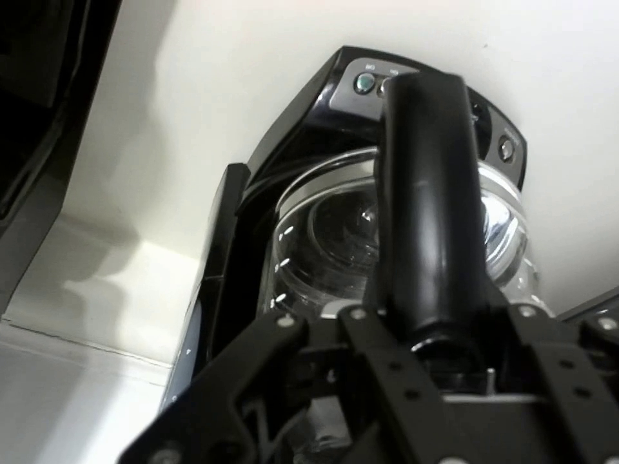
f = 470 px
Operator: Between the spot at pixel x=198, y=297 and the black handle at x=432, y=212, what's closest to the camera?
Robot: The black handle at x=432, y=212 sits closer.
Operator: The spot at pixel x=224, y=159 is further than the spot at pixel x=10, y=191 by how much? No need to be exact.
Robot: It's 6 cm deeper.
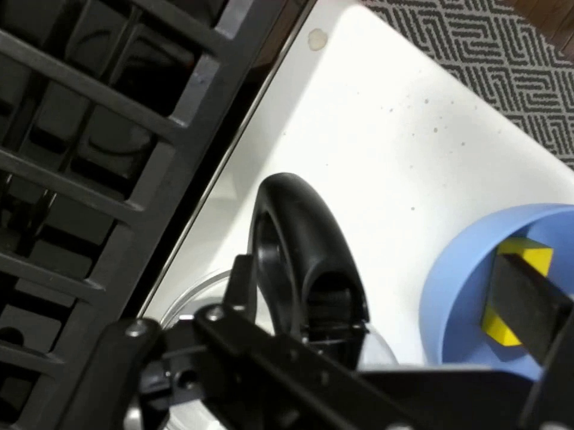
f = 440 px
Operator: Between the spot at pixel x=170, y=178 and the counter at x=379, y=156, what's closest to the camera?
Robot: The spot at pixel x=170, y=178 sits closer.
